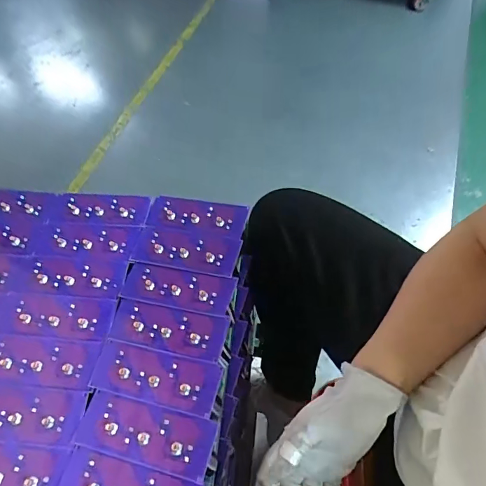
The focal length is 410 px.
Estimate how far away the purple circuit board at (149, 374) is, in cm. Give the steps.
Opposite edges: (97, 361), (217, 392)
True size ≈ 13.1 cm
Size in pixels = √((217 − 97)² + (392 − 361)²) = 124 px
Distance = focal length × true size ÷ size in pixels = 410 × 13.1 ÷ 124 = 43.3 cm
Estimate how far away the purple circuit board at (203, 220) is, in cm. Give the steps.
Opposite edges: (150, 208), (245, 223)
True size ≈ 12.8 cm
Size in pixels = √((245 − 150)² + (223 − 208)²) = 96 px
Distance = focal length × true size ÷ size in pixels = 410 × 12.8 ÷ 96 = 54.7 cm
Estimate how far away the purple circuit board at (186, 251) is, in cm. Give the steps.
Opposite edges: (136, 243), (238, 258)
True size ≈ 13.0 cm
Size in pixels = √((238 − 136)² + (258 − 243)²) = 103 px
Distance = focal length × true size ÷ size in pixels = 410 × 13.0 ÷ 103 = 51.7 cm
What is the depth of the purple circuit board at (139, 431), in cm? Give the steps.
Opposite edges: (85, 412), (212, 453)
True size ≈ 13.0 cm
Size in pixels = √((212 − 85)² + (453 − 412)²) = 133 px
Distance = focal length × true size ÷ size in pixels = 410 × 13.0 ÷ 133 = 40.1 cm
